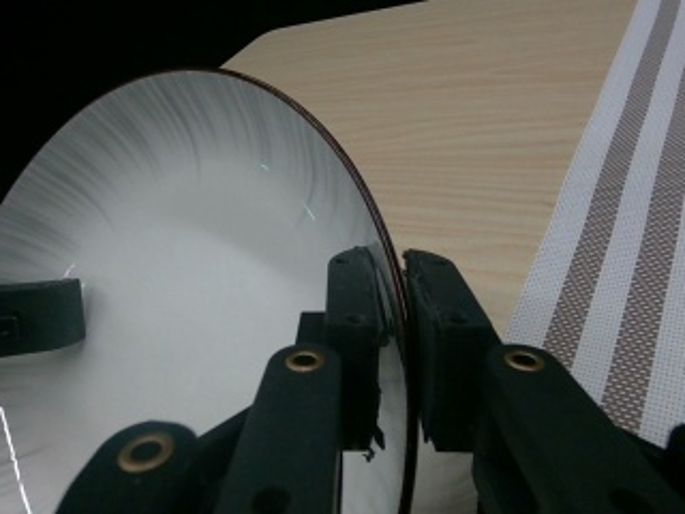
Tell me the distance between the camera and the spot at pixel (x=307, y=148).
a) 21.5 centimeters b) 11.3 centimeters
b
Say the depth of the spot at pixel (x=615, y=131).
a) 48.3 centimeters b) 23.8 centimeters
b
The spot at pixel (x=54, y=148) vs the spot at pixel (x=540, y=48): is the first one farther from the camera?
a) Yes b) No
b
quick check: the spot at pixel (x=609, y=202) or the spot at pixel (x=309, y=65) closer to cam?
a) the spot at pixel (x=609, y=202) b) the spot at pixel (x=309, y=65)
a
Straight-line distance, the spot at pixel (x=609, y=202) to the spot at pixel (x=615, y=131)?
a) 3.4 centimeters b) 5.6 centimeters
b
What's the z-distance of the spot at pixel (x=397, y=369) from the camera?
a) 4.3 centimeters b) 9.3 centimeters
b
